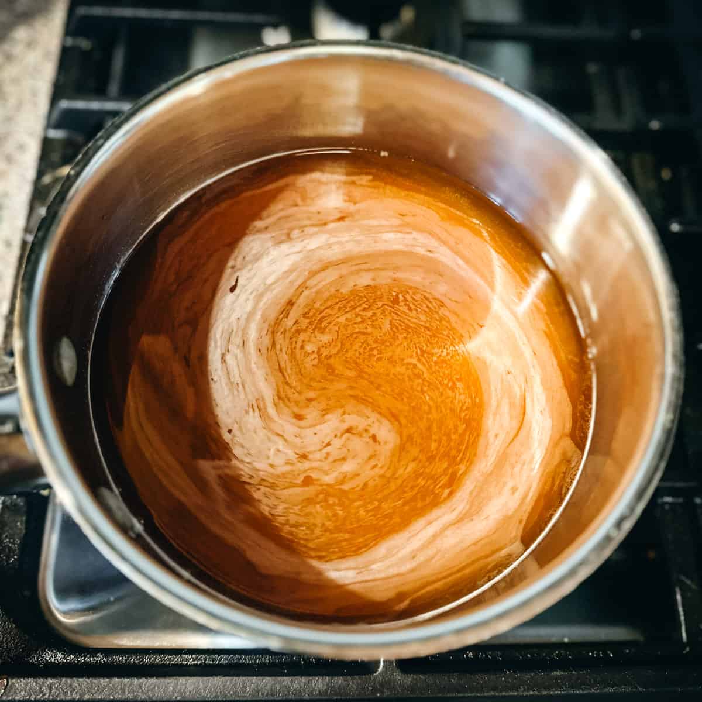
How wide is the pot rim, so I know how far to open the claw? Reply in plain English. The breadth of the pot rim is about 0.188 m.
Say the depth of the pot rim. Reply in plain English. Relative to the camera, the pot rim sits at a depth of 0.259 m.
